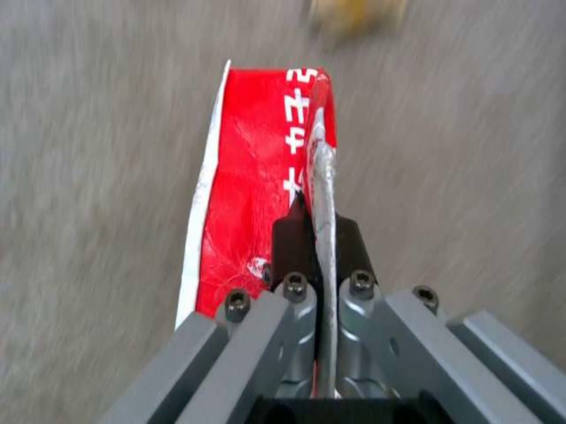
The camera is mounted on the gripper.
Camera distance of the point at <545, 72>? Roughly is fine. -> 26 cm
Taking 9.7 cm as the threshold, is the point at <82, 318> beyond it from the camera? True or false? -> True
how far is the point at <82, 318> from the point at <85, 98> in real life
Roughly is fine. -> 12 cm
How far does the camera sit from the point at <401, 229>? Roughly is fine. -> 22 cm
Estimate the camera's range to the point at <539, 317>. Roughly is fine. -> 22 cm
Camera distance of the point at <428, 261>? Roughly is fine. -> 22 cm
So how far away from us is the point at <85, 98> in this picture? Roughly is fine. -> 22 cm
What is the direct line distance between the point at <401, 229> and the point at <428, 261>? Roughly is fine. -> 3 cm
